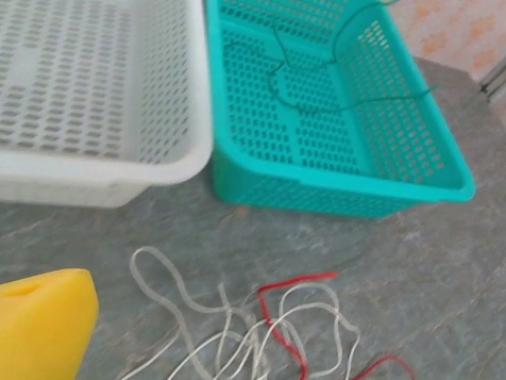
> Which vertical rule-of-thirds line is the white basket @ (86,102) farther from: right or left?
right
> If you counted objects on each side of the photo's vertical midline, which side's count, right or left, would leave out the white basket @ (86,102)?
right
